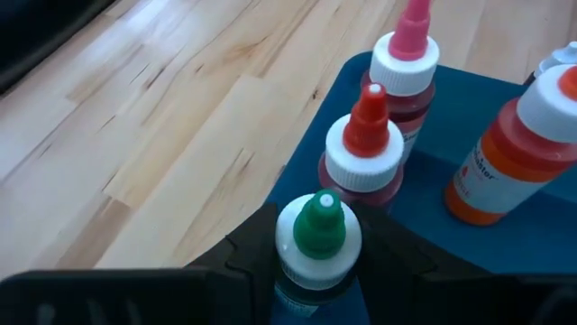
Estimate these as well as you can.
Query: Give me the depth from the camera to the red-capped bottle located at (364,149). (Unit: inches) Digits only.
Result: 3.7
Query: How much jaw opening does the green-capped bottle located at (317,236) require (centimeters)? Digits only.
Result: 2.4
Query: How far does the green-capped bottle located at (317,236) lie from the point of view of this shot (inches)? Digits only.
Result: 3.2
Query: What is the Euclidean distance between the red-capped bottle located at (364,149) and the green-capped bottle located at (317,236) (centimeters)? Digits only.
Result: 3.3
